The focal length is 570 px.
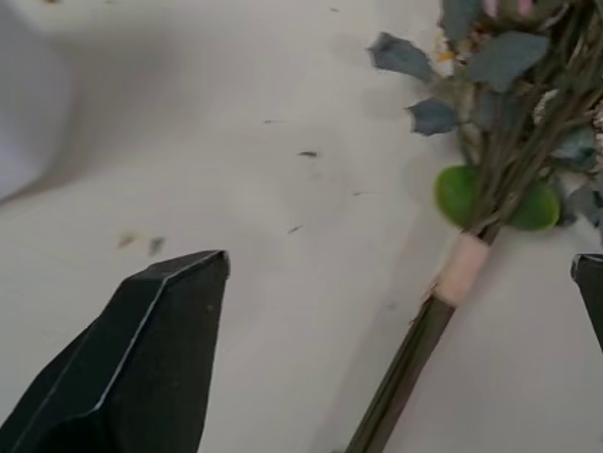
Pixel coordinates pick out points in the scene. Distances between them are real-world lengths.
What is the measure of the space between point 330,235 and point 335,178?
1.01 inches

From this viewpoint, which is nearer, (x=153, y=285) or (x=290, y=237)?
(x=153, y=285)

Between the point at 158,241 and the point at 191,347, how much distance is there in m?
0.142

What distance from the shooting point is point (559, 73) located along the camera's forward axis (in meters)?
0.230

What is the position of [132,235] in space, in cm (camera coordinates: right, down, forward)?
(-6.4, 0.3, 22.2)

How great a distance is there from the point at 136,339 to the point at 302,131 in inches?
7.21

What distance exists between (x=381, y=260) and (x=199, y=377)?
0.458 feet

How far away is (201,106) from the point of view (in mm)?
245

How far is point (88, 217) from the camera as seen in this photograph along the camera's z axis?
0.735ft

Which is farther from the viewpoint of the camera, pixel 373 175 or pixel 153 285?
pixel 373 175

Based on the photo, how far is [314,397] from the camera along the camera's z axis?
0.200 metres

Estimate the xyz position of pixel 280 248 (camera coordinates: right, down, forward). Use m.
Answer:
(-0.008, 0.008, 0.222)

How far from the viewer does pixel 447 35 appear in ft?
0.775

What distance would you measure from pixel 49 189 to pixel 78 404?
18.4 centimetres

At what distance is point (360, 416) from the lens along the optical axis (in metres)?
0.198

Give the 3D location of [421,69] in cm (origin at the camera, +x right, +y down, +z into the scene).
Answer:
(5.3, -6.9, 24.4)

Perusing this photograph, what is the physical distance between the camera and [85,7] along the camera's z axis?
0.862ft

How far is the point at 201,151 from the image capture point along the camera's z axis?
237 millimetres

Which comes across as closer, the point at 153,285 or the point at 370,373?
the point at 153,285

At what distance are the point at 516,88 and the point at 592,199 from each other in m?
0.057

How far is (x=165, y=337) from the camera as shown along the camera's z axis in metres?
0.075
